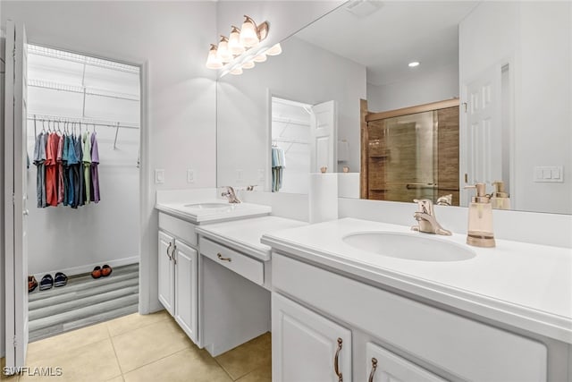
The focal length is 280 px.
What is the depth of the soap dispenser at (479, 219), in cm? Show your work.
Endpoints: (481, 183), (480, 247)
Real size ≈ 20.7 cm
Size in pixels = √((481 - 480)² + (247 - 183)²) = 64 px
Distance from the camera = focal length × real size / size in pixels = 280 × 20.7 / 64 = 90.6 cm
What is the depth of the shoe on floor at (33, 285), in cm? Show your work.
Endpoints: (30, 275), (30, 292)
Real size ≈ 15.8 cm
Size in pixels = 292 - 275 = 17 px
Distance from the camera = focal length × real size / size in pixels = 280 × 15.8 / 17 = 260.2 cm
